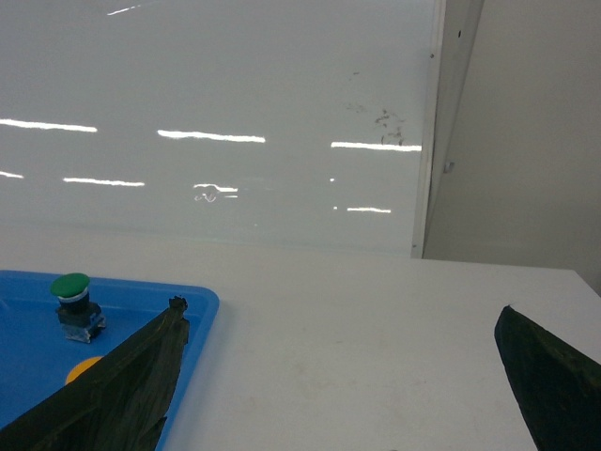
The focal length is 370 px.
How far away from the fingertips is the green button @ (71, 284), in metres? roughly 0.405 m
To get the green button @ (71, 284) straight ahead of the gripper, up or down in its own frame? down
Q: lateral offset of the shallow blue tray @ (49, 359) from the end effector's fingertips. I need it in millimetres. left by 295 mm
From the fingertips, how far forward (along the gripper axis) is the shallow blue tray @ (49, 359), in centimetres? roughly 20.1 cm
